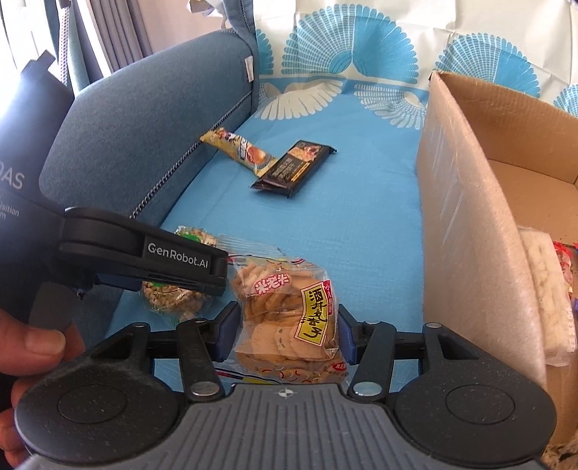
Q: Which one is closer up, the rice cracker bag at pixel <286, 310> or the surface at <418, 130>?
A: The rice cracker bag at pixel <286, 310>.
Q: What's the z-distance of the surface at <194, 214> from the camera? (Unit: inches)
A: Approximately 12.0 in.
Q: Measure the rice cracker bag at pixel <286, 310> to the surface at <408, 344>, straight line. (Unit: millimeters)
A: Approximately 61 mm.
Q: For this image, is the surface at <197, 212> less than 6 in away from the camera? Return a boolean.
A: False
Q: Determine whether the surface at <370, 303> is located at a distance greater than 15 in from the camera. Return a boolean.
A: False
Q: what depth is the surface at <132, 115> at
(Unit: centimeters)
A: Approximately 24.2 cm.
